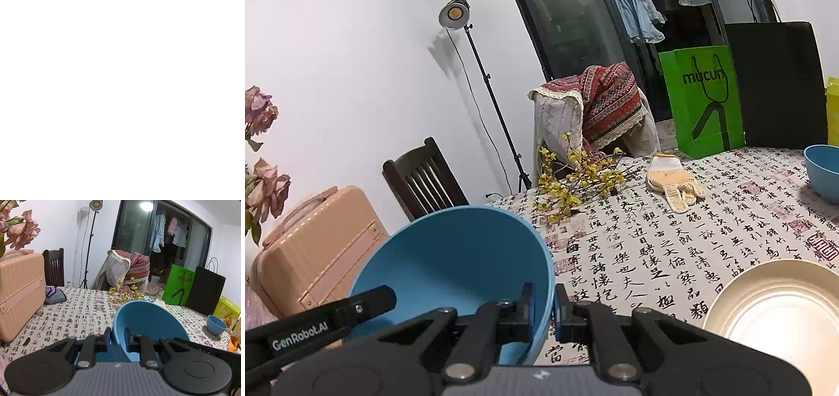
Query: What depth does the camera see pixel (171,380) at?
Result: ~0.041 m
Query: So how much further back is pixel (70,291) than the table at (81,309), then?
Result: ~0.152 m
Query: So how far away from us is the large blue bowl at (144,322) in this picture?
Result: ~0.223 m
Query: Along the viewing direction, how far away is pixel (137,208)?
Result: ~1.730 m
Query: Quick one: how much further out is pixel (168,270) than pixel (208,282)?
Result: ~3.252 m
